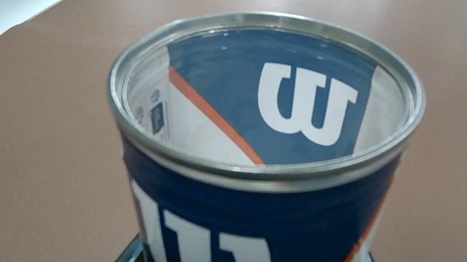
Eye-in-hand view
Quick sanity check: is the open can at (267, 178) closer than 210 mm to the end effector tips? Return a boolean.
true
